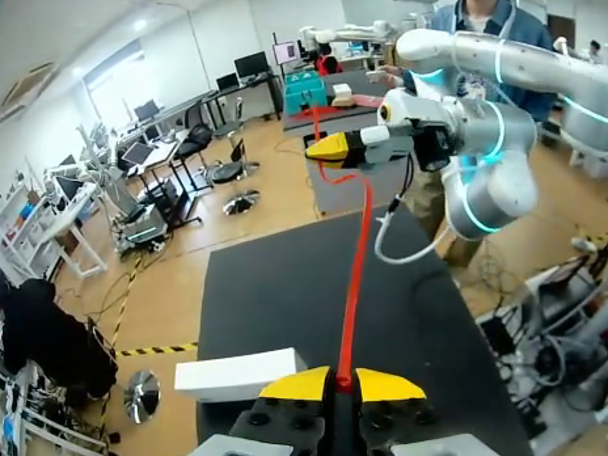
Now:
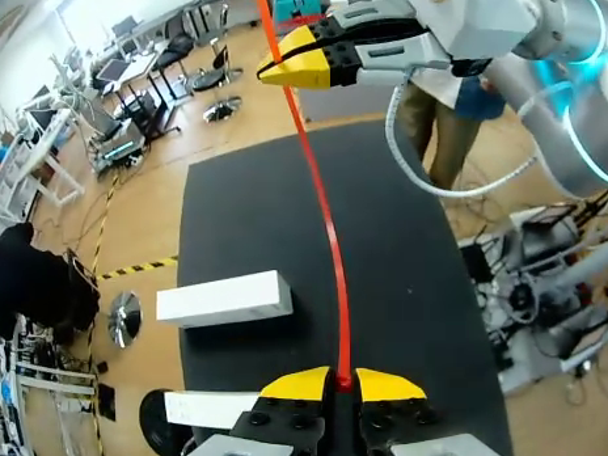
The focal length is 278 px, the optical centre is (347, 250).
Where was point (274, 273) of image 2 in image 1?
[291, 350]
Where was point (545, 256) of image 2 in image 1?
[565, 313]
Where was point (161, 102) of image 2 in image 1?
[183, 192]
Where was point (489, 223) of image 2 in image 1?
[506, 294]
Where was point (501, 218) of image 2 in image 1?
[517, 287]
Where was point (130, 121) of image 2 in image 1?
[153, 206]
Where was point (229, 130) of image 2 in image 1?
[249, 222]
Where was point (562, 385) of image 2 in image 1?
[601, 438]
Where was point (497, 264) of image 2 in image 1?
[518, 333]
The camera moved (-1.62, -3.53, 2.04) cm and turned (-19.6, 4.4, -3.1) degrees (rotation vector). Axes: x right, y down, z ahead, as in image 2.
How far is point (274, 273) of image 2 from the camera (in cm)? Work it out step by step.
Same point in image 1: (291, 350)
Lens distortion: too large to triangulate
Estimated depth ≈ 49.3 cm
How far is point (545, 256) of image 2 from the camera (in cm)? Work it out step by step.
Same point in image 1: (565, 313)
Lens distortion: too large to triangulate
Estimated depth ≈ 106.5 cm
